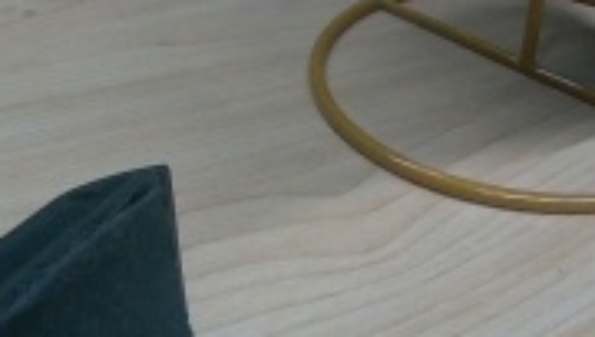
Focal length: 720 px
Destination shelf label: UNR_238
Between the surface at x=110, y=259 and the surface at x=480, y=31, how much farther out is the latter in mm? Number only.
205
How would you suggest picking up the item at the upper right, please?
Grip one of its bars gently.
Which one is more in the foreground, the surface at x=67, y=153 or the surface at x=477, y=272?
surface at x=477, y=272
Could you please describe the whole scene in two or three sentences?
A pale surface with wavy wood grain fills most of the view. A curved, gold-coloured metal frame with thin bars rests at the upper right, partly out of view. At the lower left, a dark teal item that looks like folded fabric reaches into the picture.
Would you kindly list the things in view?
Gold metal frame, dark teal item, wood-grain surface.
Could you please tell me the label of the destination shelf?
UNR_238
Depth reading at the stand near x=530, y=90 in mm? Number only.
250
